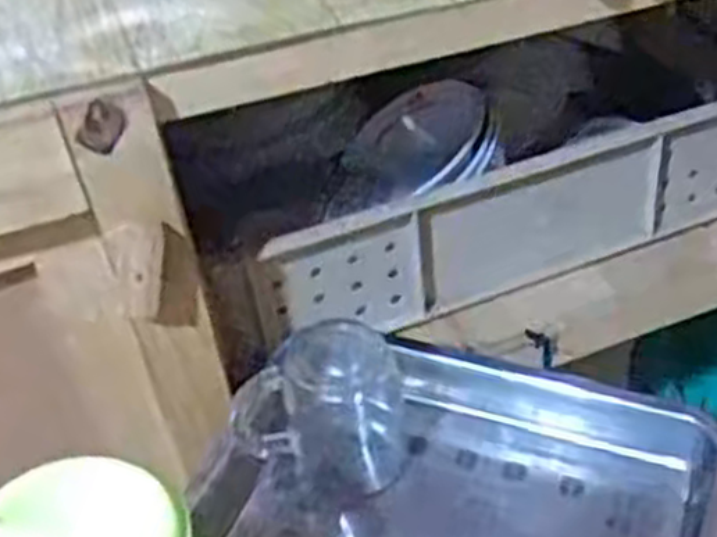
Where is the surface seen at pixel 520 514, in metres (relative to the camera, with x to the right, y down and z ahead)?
(0.115, 0.175, 0.764)

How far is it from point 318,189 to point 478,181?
0.155 meters

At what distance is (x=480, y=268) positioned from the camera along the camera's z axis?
0.944 meters

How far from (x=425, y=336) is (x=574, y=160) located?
20.2 centimetres

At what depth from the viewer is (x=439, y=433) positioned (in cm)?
81.2

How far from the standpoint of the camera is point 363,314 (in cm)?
92.8

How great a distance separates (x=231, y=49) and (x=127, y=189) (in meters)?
0.110

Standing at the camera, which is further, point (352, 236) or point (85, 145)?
point (352, 236)

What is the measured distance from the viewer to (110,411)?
84.3 centimetres

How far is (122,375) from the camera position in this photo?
82.9 cm

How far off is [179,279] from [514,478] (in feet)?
0.904

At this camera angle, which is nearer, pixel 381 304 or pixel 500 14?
pixel 500 14

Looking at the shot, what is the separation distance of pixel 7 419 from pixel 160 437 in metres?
0.106

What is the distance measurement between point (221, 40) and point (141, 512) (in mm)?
297

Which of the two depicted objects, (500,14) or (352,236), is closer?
(500,14)

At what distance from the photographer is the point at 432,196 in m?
0.884

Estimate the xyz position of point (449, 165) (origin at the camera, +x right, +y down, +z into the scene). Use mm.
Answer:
(81, -91, 960)

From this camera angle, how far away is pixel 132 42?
2.344 feet

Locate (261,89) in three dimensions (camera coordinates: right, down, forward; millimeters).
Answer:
(-60, -114, 706)

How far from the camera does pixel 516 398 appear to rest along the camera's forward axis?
2.671 ft

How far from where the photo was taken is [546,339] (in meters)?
0.969
